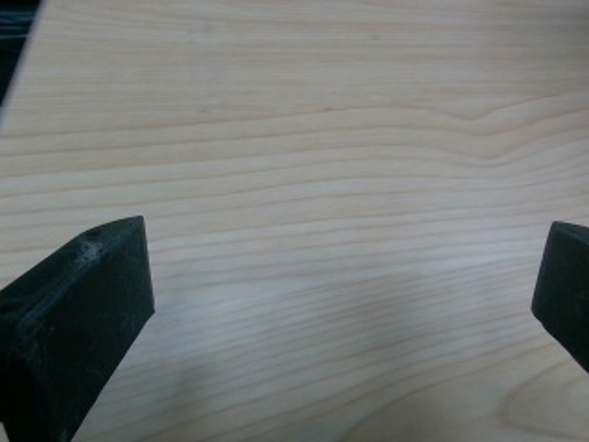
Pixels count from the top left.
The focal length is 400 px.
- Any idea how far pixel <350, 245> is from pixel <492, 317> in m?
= 0.052
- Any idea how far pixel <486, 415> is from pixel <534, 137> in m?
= 0.127
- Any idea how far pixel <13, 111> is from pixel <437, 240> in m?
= 0.182
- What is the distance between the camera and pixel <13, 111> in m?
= 0.173
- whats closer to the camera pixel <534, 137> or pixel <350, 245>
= pixel <350, 245>
